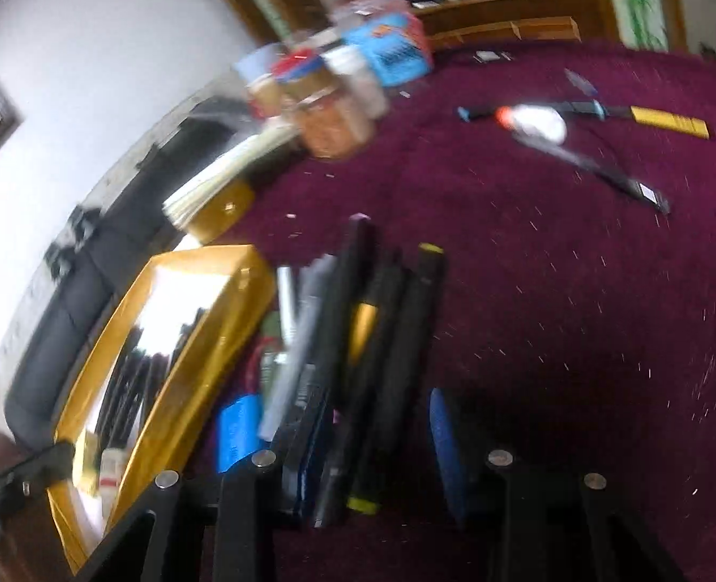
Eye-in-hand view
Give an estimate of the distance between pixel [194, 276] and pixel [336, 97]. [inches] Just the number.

9.5

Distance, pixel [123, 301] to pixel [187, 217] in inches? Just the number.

5.2

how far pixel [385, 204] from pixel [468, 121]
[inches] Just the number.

5.6

